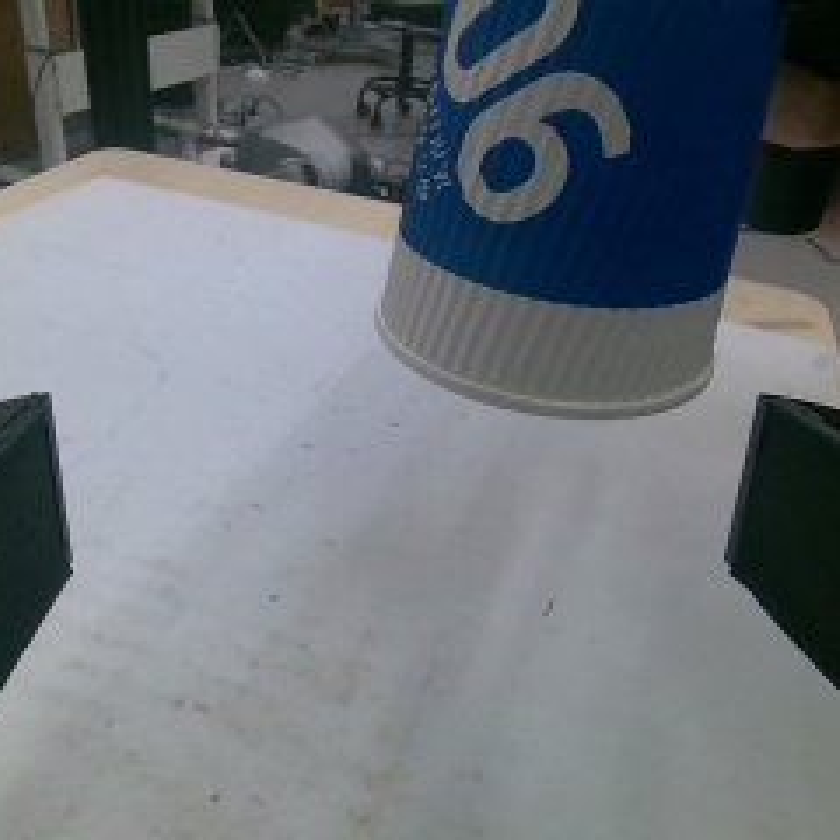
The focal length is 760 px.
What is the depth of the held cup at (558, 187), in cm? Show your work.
True size ~ 6.3 cm
Opposite edges: (413, 158), (739, 225)
Size in the image = sqrt((739 - 413)**2 + (225 - 158)**2) = 333 px
Distance = focal length * true size / size in the image = 760 * 6.3 / 333 = 14.4 cm
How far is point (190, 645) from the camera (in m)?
0.238
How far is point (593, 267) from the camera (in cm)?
13.7
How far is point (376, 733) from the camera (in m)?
0.217
